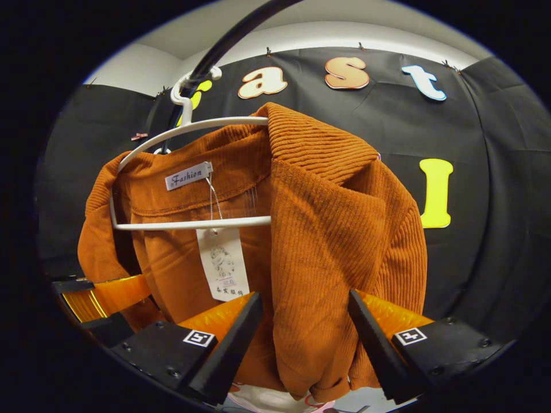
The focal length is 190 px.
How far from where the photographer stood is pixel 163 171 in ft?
0.530

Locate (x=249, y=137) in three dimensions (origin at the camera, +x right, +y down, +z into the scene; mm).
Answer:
(-24, -67, 147)

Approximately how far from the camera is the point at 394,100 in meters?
0.471

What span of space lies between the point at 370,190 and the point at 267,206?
81 mm

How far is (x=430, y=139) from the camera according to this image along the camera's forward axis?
1.440 ft

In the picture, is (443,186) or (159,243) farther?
(443,186)

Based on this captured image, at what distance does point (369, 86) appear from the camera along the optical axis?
0.497 meters

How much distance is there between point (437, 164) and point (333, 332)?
67.0 cm

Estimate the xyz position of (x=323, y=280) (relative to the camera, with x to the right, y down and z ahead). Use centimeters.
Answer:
(3.0, 5.6, 10.8)

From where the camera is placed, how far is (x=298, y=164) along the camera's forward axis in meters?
0.108

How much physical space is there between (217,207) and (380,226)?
5.26 inches

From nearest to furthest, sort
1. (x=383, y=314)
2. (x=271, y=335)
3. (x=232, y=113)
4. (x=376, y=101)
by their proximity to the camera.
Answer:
(x=383, y=314) < (x=271, y=335) < (x=376, y=101) < (x=232, y=113)

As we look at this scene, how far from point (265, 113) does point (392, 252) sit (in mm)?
161

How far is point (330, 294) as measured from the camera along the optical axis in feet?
0.359

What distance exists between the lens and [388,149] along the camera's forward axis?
0.497 m

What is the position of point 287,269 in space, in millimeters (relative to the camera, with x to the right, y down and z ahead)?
(6, 45, 108)

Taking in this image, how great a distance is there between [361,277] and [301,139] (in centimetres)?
11.7

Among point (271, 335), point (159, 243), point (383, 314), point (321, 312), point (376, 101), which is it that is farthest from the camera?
point (376, 101)

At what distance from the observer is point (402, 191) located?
0.371 ft

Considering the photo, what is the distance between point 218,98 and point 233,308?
3.000 ft

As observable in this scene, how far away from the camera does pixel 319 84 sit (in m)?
0.560

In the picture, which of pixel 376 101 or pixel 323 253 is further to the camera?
pixel 376 101
